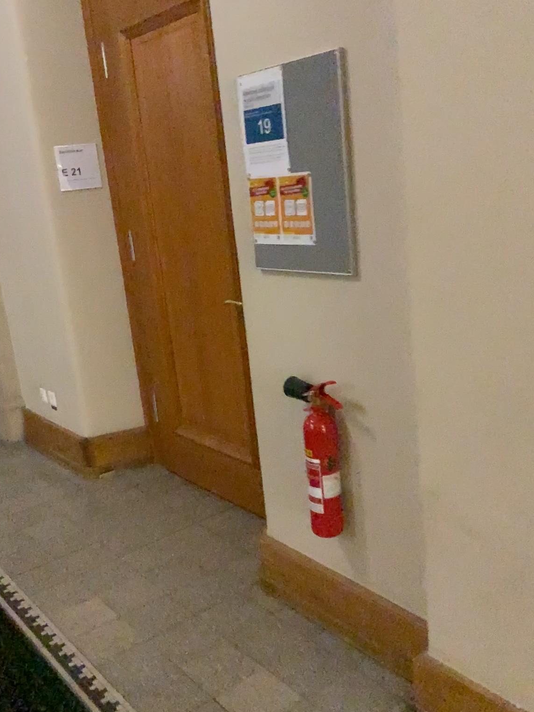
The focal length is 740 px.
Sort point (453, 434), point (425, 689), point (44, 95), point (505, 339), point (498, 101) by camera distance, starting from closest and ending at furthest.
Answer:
point (498, 101)
point (505, 339)
point (453, 434)
point (425, 689)
point (44, 95)

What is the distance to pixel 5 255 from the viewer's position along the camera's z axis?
14.3 ft

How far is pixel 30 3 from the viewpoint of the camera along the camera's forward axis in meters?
3.44

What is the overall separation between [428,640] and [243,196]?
4.71 feet

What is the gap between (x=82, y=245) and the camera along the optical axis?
12.4 ft

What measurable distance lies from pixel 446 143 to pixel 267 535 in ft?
5.30

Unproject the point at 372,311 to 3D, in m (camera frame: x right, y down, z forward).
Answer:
(0.30, -0.12, 2.08)

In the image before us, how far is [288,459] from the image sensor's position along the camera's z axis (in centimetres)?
253

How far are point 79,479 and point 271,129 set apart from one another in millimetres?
2442

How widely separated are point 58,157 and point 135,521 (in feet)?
5.94

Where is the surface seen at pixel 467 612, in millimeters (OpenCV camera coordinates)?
(509, 653, 1911)

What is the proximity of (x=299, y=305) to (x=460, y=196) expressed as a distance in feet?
2.62

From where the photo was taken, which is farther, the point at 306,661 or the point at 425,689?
the point at 306,661

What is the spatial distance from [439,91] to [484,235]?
1.06 ft

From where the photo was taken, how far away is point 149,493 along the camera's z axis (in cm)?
372

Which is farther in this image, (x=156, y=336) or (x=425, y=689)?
(x=156, y=336)

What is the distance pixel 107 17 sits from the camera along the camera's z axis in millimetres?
3448

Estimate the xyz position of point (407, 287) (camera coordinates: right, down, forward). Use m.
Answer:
(0.35, -0.17, 1.84)

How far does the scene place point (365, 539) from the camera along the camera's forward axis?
2.34 m

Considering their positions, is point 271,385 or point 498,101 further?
point 271,385

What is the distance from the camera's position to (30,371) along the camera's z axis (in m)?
4.49

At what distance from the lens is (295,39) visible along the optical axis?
6.71ft

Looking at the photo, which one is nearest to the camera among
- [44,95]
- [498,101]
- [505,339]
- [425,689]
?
[498,101]
